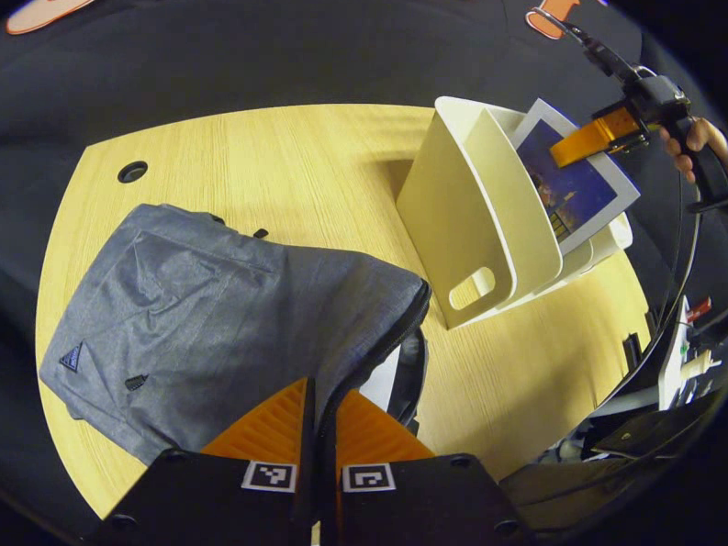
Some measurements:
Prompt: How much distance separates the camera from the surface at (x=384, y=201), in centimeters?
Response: About 41.8 cm.

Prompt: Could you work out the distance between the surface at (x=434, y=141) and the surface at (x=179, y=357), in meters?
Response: About 0.381 m.

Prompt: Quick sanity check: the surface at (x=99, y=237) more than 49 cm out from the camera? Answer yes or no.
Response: No.

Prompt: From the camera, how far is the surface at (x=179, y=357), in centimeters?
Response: About 23.4 cm.

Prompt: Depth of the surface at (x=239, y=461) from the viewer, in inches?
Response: About 2.4 in.

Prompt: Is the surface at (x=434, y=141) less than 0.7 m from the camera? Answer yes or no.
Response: Yes.

